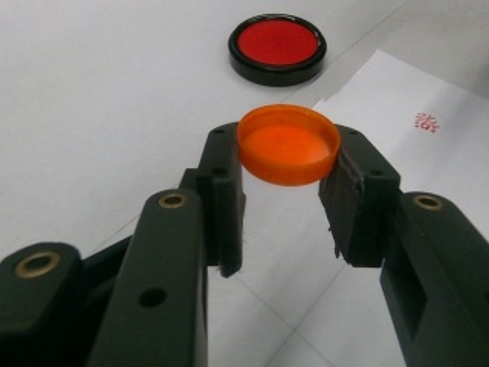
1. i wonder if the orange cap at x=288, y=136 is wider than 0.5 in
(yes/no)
yes
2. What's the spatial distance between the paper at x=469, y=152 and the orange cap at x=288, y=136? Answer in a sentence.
The orange cap at x=288, y=136 lies at a distance from the paper at x=469, y=152 of about 16 cm.
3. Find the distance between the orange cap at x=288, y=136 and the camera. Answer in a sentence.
The orange cap at x=288, y=136 lies at roughly 8 cm from the camera.
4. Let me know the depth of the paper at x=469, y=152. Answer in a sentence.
The paper at x=469, y=152 appears at a camera distance of 20 cm.
